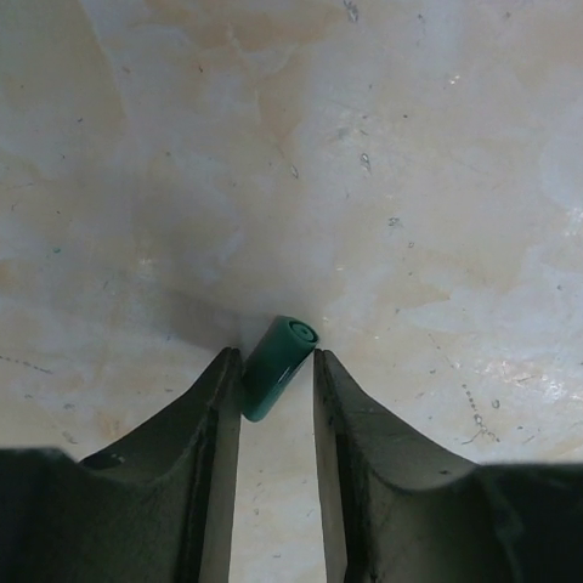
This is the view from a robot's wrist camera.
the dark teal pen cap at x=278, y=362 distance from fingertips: 0.7 cm
